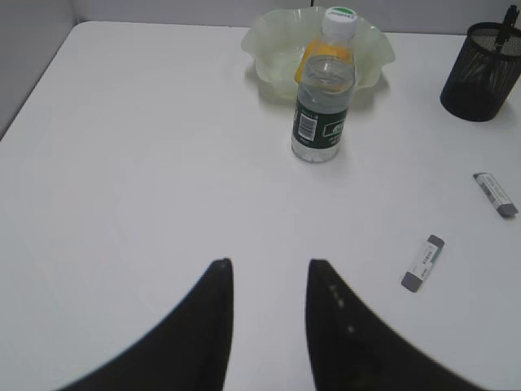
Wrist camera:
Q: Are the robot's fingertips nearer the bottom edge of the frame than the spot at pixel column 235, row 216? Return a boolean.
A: True
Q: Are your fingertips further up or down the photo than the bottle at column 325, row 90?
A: Down
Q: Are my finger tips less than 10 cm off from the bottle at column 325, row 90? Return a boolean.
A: False
